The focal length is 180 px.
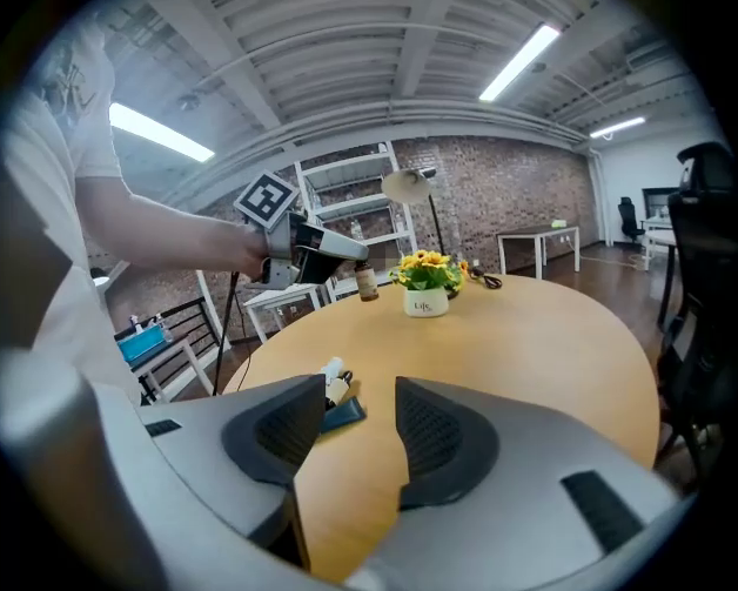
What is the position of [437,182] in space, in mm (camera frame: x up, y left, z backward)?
(1600, -991, -2169)

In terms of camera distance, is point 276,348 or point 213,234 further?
point 276,348

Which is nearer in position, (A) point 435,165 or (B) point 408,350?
(B) point 408,350

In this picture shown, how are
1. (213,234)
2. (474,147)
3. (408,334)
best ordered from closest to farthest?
(213,234) < (408,334) < (474,147)

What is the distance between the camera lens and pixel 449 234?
2.356 m

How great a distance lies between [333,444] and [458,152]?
330.3 cm

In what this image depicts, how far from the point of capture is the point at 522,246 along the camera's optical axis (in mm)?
2418

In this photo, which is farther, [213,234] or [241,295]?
[241,295]

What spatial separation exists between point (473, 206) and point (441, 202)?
20.72 inches

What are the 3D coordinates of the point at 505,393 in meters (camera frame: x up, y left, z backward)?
(-0.138, -0.192, -0.197)

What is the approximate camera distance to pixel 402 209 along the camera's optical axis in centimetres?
224.8

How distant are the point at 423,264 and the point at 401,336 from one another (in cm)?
18.6

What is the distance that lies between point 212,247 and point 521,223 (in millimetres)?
3684

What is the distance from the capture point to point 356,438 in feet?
0.655

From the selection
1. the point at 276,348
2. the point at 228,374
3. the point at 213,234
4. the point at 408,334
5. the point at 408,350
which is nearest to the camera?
the point at 213,234

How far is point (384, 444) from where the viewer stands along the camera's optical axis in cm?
18.4

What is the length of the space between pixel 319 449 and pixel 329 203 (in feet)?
8.235

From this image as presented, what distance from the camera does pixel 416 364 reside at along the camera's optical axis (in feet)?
1.033

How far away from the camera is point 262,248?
0.689 ft

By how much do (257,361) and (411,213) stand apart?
8.008 ft

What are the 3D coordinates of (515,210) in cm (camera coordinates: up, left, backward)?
(137.1, -243.2, -226.9)

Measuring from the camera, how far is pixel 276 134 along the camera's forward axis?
4.919 feet

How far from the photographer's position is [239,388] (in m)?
0.342
